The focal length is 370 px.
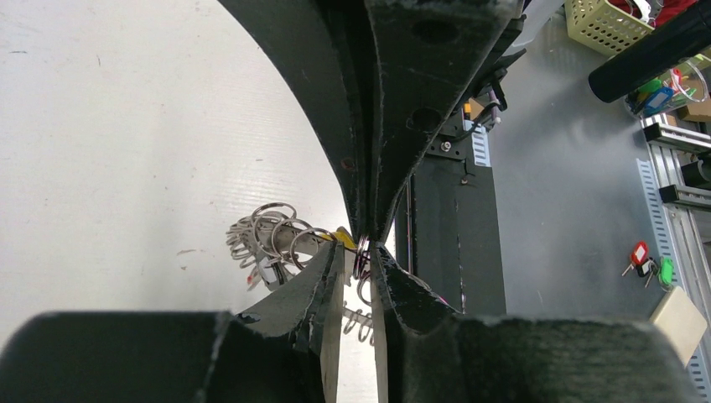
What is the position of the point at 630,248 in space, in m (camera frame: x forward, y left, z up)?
(0.590, -0.443, -0.072)

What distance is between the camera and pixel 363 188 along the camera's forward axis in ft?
0.406

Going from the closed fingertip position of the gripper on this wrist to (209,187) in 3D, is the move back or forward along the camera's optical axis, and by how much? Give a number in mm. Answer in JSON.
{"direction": "forward", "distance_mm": 243}

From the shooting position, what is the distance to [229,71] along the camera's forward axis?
44.0 centimetres

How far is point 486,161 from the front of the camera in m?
0.537

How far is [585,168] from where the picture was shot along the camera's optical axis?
61.0cm

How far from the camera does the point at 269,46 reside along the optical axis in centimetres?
8.2

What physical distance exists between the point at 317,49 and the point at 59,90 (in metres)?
0.428

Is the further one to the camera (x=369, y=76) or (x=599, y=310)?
(x=599, y=310)

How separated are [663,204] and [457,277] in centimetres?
47.8

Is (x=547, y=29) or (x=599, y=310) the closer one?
(x=599, y=310)

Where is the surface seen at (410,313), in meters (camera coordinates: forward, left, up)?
(0.075, -0.010, -0.022)

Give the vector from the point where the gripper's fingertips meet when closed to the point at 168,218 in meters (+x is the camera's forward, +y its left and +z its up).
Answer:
(0.221, 0.194, 0.004)

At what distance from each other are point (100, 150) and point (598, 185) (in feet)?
2.325

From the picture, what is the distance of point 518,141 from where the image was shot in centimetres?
57.2

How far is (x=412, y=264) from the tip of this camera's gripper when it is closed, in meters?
0.312

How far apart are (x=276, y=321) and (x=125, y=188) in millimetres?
370

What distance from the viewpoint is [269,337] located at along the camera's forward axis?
0.042 m

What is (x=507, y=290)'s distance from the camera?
0.483 meters

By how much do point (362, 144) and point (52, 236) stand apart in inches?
14.41

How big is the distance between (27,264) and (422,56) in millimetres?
405

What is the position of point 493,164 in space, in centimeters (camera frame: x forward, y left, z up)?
(54.1, -19.8, 6.1)

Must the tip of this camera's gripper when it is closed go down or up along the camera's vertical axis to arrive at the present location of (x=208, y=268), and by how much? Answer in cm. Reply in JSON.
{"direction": "down", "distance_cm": 4.6}

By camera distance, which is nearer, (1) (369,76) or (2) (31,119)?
(1) (369,76)

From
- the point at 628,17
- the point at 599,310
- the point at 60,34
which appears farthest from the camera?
the point at 628,17

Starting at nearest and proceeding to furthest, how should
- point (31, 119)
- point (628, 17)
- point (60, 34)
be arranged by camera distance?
1. point (31, 119)
2. point (60, 34)
3. point (628, 17)

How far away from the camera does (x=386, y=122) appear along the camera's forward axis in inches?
3.71
